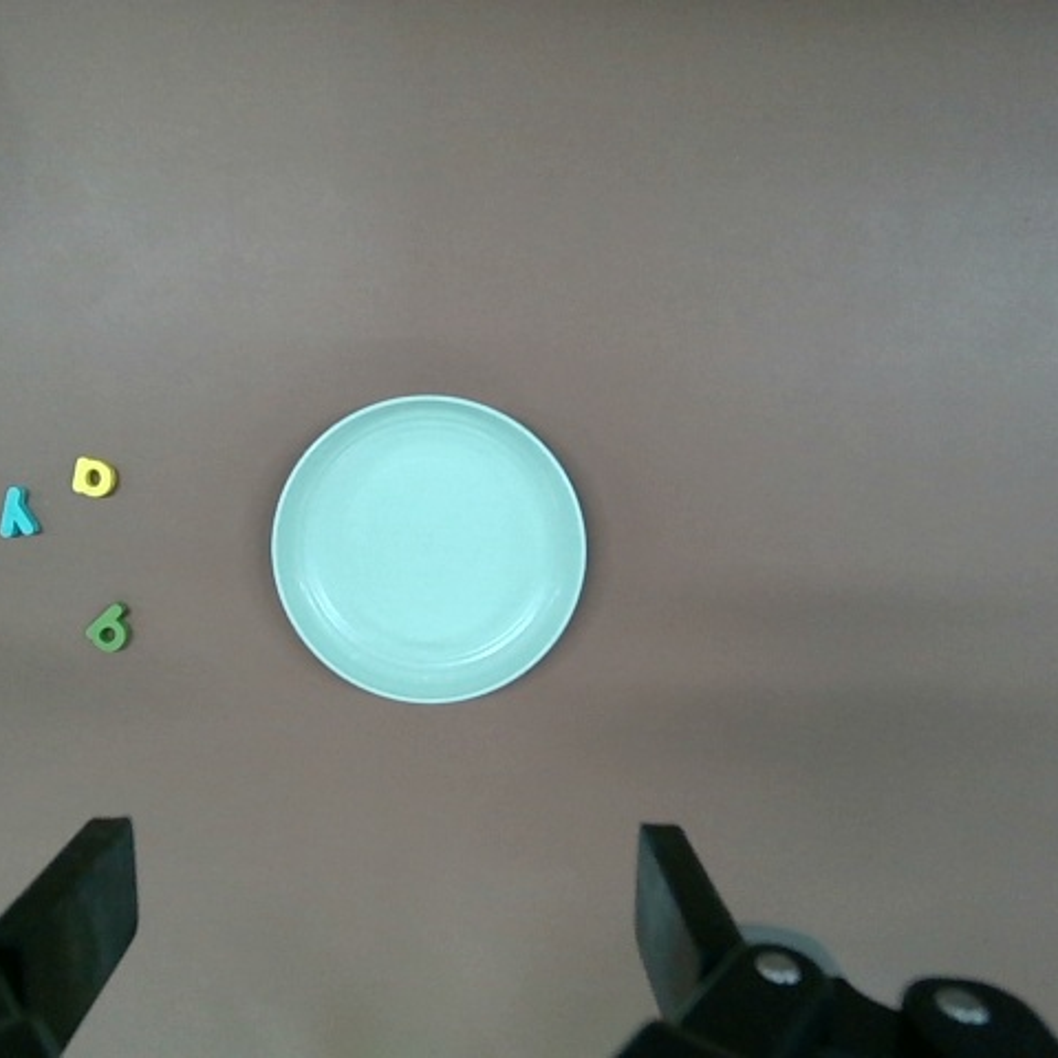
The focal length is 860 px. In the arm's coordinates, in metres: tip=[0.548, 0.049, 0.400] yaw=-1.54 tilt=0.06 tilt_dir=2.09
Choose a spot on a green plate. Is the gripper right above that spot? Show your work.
Green plate: at (428, 549)
Spot straight below the gripper: (460, 536)
Gap right in the image ≈ -0.020 m
Gap up in the image ≈ -0.009 m
Image right, in the arm's axes = (cos(yaw), sin(yaw)) = (cos(-1.54), sin(-1.54)) = (0.031, -1.000)
Image up, in the arm's axes = (-sin(yaw), cos(yaw)) = (1.000, 0.031)
Move = gap right × image right + gap up × image up = -0.020 × (0.031, -1.000) + (-0.009) × (1.000, 0.031) = (-0.010, 0.020) m
Target = tip + move = (0.548, 0.049) + (-0.010, 0.020) = (0.538, 0.069) m
Length of the move = √((-0.010)² + 0.020²) = 0.022 m
Lined up (within 0.02 m)? 0.022 ≥ 0.02, so no
